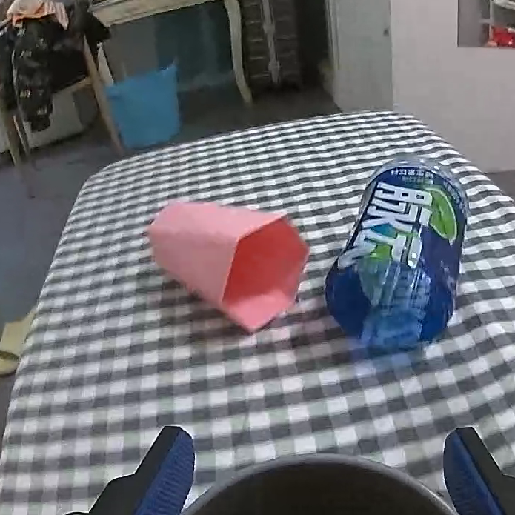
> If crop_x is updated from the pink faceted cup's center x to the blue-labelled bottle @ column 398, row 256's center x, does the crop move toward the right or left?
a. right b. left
a.
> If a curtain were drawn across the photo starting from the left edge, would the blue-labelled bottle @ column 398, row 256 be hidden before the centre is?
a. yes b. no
b.
